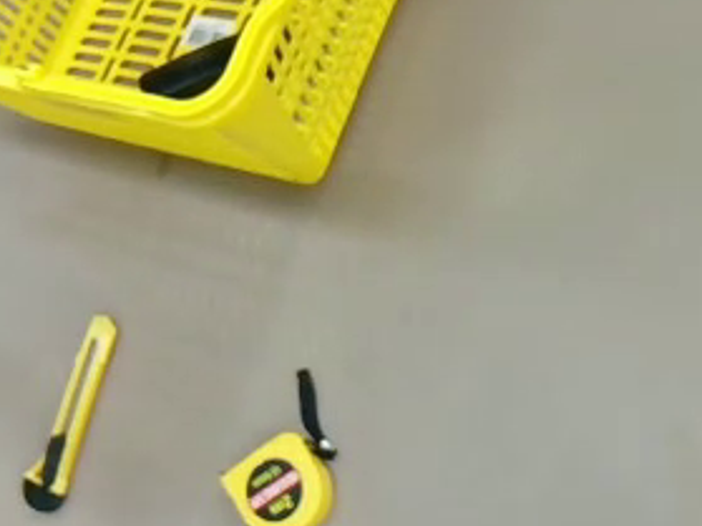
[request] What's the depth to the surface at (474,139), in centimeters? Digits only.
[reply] 59.2
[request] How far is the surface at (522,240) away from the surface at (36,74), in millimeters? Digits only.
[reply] 307
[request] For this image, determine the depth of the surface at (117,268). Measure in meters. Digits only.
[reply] 0.656
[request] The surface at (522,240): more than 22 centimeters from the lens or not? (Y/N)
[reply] Y
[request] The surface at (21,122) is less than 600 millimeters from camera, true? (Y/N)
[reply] N
